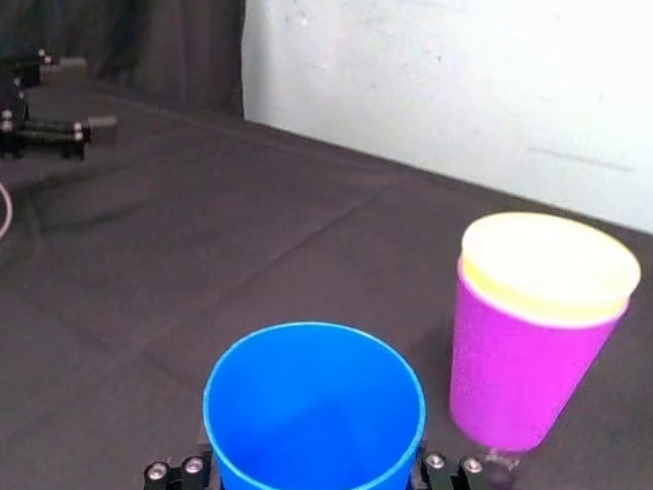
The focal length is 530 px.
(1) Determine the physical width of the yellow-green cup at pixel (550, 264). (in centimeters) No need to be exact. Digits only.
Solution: 6
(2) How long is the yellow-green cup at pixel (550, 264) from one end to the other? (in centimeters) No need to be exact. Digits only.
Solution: 10
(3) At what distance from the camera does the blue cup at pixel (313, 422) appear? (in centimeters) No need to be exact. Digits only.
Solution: 18
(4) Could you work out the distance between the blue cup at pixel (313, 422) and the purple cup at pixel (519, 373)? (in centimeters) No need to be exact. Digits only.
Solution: 9
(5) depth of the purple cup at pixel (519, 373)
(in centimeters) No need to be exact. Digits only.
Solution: 21
